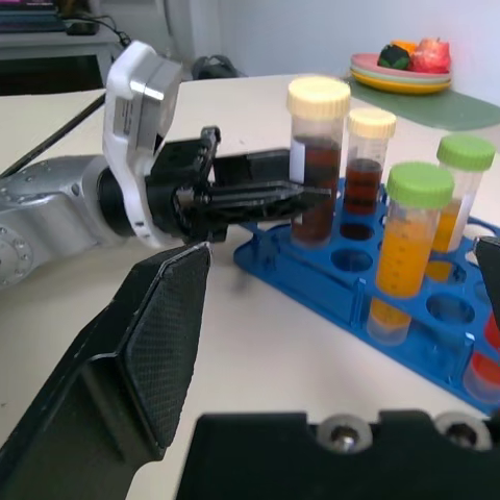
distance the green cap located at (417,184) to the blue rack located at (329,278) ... 9 centimetres
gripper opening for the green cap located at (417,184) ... 3 centimetres
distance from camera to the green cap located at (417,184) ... 22 centimetres
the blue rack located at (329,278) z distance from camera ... 28 centimetres
